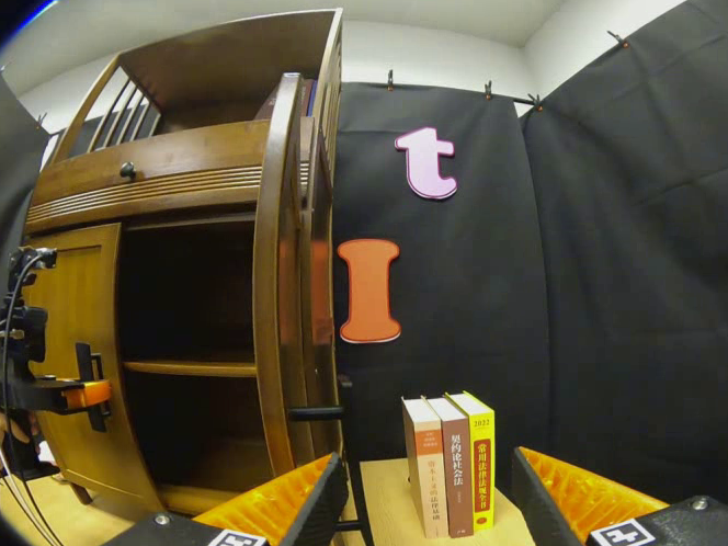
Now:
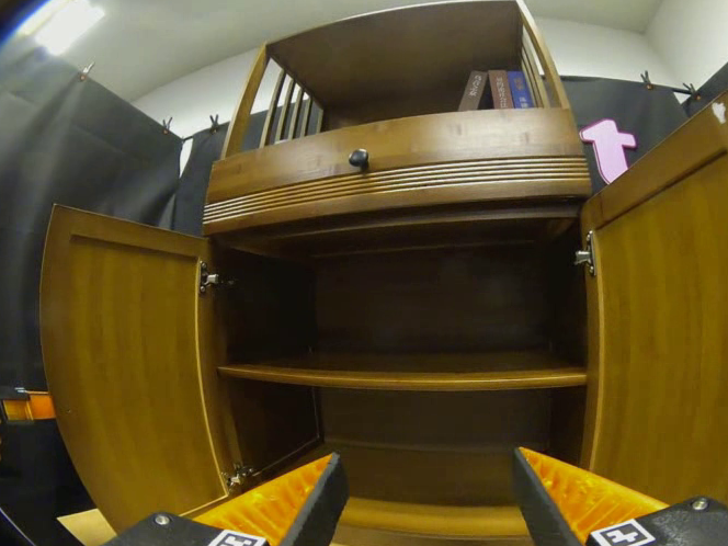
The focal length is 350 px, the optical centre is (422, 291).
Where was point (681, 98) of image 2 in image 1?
[521, 108]
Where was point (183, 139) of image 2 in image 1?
[51, 135]
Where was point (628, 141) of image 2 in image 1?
[446, 149]
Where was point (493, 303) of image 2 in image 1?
hidden
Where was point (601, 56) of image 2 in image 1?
[462, 68]
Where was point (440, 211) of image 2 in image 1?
[176, 216]
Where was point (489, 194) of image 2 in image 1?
[211, 200]
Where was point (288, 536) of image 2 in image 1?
on the gripper
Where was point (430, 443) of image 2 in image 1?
[229, 439]
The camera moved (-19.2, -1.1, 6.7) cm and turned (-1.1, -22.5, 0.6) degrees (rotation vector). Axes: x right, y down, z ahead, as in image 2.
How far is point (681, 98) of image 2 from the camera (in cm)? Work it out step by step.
Match in image 1: (521, 108)
Lens distortion: too large to triangulate
Depth by eye ≈ 91.7 cm
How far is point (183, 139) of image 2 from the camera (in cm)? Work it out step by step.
Match in image 1: (51, 135)
Lens distortion: too large to triangulate
Depth by eye ≈ 117.0 cm
